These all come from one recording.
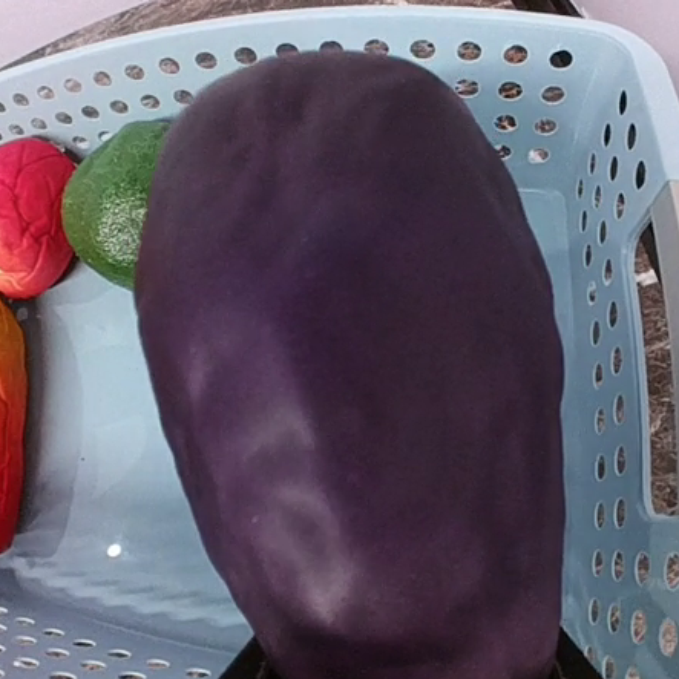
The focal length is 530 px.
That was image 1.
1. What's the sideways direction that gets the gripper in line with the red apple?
left
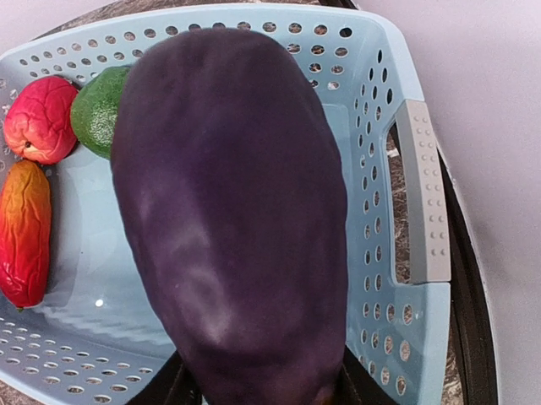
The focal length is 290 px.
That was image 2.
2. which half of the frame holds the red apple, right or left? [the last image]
left
